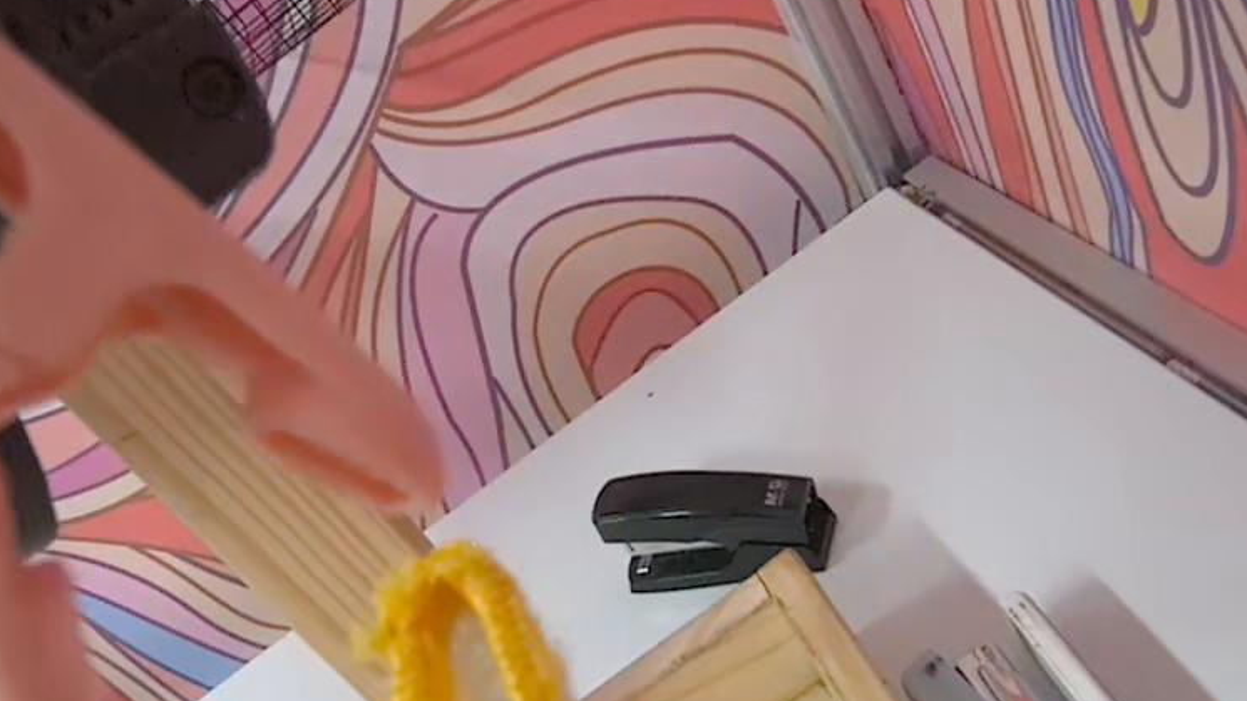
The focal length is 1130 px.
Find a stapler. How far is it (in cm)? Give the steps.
Position in the image: (737, 516)
Edge pixels: (604, 538), (831, 511)
Size in pixels = sqrt((831 - 604)^2 + (538 - 511)^2) = 229 px
Physical size ≈ 10.3 cm
Depth = focal length * physical size / size in pixels = 1130 * 10.3 / 229 = 50.8 cm
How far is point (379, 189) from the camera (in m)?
0.670
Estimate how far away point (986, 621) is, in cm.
41.7
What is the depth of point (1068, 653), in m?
0.353
